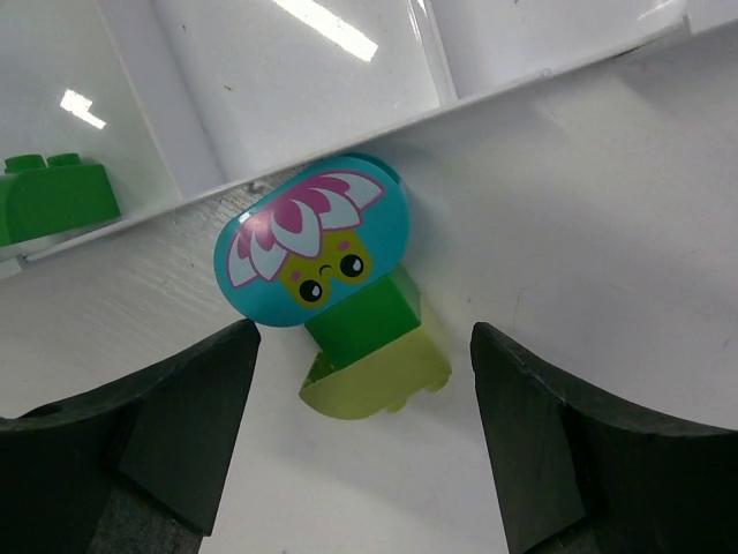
(1) From the jaws, how far left or right is the yellow-green brick located at (375, 374)?
Solution: Right 0.2 inches.
(2) Looking at this frame, how far are the fingertips from the green brick located at (359, 317)?
Solution: 0.4 inches.
